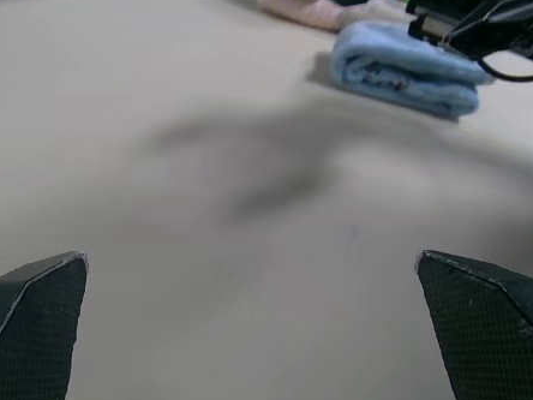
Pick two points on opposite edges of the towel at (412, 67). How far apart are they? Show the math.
True size: about 13.7 cm
Edge pixels: (335, 46), (475, 85)
Size in pixels = sqrt((475 - 335)^2 + (85 - 46)^2) = 145 px
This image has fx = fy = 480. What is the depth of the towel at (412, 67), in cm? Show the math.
Distance = focal length * true size / size in pixels = 480 * 13.7 / 145 = 45.4 cm
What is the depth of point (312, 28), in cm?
64.6
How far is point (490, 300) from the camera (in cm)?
7.5
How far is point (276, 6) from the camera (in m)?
0.655
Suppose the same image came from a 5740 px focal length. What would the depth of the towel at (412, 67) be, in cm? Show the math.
Distance = focal length * true size / size in pixels = 5740 * 13.7 / 145 = 542.3 cm
